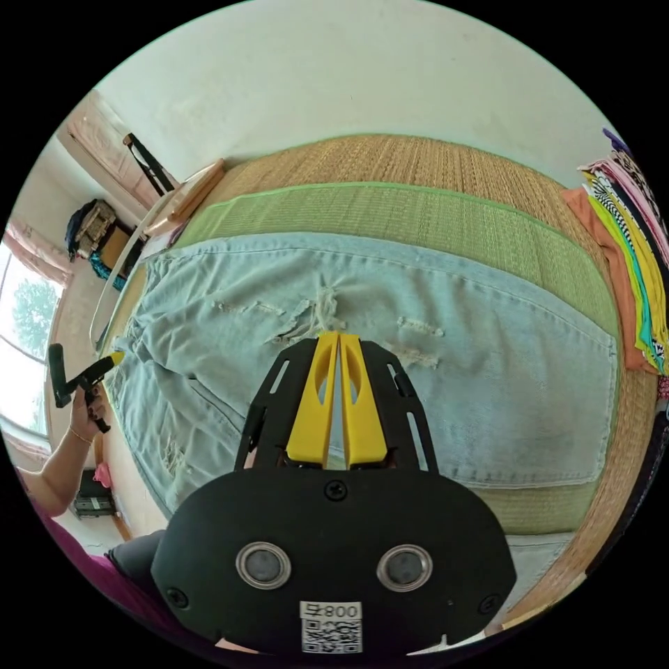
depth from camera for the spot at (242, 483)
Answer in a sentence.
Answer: From where the picture was taken, the spot at (242, 483) is about 4.3 centimetres away.
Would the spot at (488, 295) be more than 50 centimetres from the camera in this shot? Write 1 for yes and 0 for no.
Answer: 0
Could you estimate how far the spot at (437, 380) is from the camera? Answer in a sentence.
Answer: As far as I can tell, the spot at (437, 380) is 21.0 centimetres from the camera.
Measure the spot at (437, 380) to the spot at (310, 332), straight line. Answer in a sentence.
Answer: Taking depth into account, the spot at (437, 380) and the spot at (310, 332) are 17.9 centimetres apart.
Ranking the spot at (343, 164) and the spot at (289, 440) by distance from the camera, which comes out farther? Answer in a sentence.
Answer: Between the spot at (343, 164) and the spot at (289, 440), the greater distance from the camera belongs to the spot at (343, 164).
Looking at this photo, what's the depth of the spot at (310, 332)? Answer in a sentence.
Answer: In this image, the depth of the spot at (310, 332) is roughly 27.3 centimetres.
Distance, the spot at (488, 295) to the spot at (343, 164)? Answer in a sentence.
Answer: From the spot at (488, 295) to the spot at (343, 164) it is 45.9 centimetres.
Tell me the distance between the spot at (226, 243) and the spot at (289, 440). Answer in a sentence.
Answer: Between the spot at (226, 243) and the spot at (289, 440), the distance is 47.8 centimetres.
